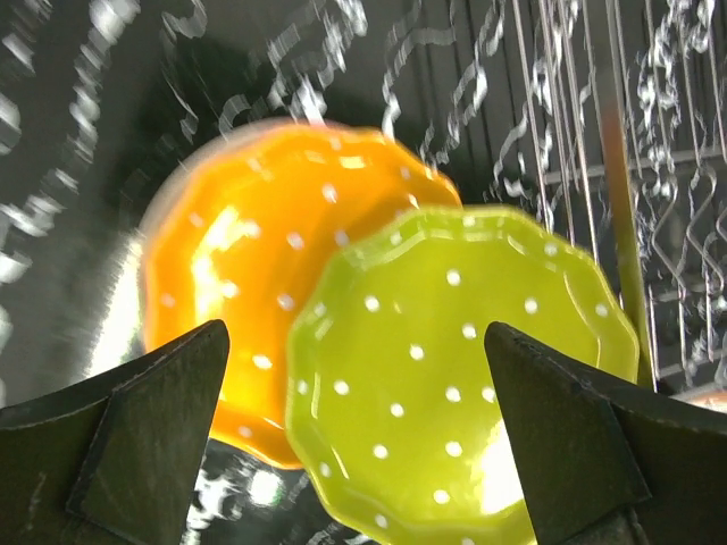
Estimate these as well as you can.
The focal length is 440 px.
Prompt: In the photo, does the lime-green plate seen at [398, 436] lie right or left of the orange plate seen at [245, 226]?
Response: right

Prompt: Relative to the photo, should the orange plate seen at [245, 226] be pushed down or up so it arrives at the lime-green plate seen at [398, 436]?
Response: down

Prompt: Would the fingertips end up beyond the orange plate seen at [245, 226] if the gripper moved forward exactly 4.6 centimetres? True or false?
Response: false

